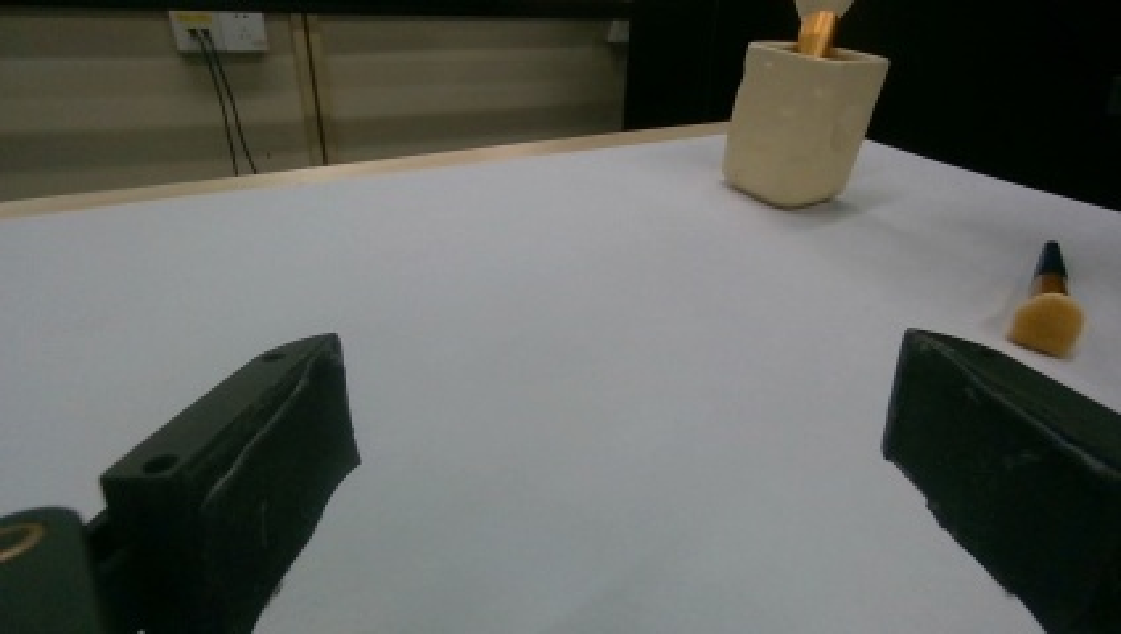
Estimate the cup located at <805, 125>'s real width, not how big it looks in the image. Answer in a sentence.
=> The real-world width of the cup located at <805, 125> is close to 9.5 centimeters.
